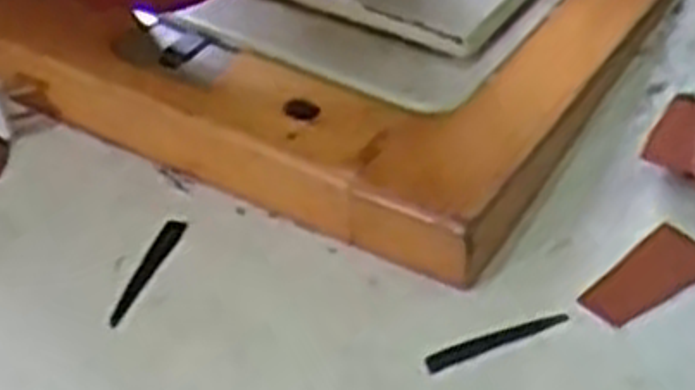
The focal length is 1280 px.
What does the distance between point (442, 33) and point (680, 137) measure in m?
0.10

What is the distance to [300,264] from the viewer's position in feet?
1.53

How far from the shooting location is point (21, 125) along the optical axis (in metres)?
0.52

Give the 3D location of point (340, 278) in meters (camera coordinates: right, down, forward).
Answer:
(-0.003, 0.030, 0.463)

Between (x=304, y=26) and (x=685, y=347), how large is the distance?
0.21m

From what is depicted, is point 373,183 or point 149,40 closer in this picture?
point 373,183

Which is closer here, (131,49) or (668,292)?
(668,292)

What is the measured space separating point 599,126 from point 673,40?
69 mm

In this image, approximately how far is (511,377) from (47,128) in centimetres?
21.9

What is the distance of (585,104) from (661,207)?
0.06 meters

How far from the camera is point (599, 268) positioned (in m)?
0.47

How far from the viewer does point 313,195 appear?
46.6 cm

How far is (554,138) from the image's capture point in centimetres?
50.5

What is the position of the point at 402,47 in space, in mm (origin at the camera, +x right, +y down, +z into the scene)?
(22, -60, 522)

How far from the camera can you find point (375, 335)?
44.3 centimetres

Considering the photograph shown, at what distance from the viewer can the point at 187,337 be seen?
17.45 inches

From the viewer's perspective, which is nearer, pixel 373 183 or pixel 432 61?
pixel 373 183

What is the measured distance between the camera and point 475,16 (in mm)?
541

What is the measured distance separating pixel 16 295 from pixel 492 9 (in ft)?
0.77

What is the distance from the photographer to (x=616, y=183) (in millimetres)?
502

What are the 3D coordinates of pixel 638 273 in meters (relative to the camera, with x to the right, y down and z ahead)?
(0.103, 0.028, 0.463)
